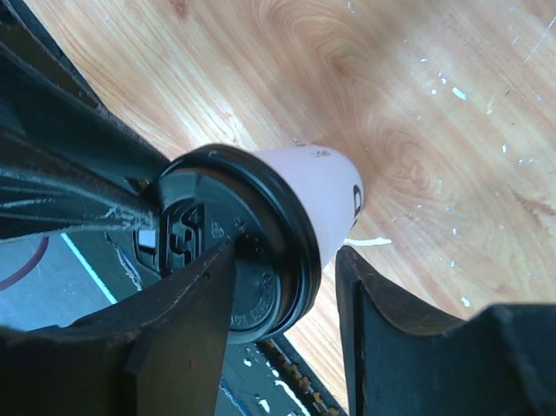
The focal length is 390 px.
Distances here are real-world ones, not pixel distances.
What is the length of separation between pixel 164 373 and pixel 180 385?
0.012 metres

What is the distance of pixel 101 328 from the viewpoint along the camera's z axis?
0.069m

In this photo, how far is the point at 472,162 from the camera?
0.209 metres

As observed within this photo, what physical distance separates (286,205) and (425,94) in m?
0.122

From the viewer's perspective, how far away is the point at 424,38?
0.666 ft

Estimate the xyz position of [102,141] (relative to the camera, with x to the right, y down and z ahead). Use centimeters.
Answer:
(-6.9, -2.7, 15.6)

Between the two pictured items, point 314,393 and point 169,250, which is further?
point 314,393

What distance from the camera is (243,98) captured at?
0.883 ft

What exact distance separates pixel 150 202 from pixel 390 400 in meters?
0.130

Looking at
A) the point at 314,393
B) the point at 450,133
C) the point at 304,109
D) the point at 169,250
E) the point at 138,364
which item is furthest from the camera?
the point at 314,393

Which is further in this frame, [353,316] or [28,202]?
[28,202]

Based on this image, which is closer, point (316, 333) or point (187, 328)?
point (187, 328)

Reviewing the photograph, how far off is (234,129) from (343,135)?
0.083m

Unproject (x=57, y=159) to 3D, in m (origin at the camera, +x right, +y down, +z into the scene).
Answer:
(-0.072, -0.016, 0.129)

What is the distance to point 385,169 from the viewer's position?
234 mm

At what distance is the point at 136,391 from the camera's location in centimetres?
6.6

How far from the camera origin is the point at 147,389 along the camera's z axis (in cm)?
7.1

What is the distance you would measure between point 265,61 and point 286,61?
16 mm

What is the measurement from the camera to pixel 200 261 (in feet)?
0.396

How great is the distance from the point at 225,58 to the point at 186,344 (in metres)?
0.222

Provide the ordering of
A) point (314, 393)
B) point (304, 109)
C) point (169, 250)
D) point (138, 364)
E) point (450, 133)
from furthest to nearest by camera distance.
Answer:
point (314, 393) → point (304, 109) → point (450, 133) → point (169, 250) → point (138, 364)

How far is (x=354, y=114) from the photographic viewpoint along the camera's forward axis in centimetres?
23.4

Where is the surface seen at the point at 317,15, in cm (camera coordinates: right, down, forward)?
(2.4, -11.6, 22.8)
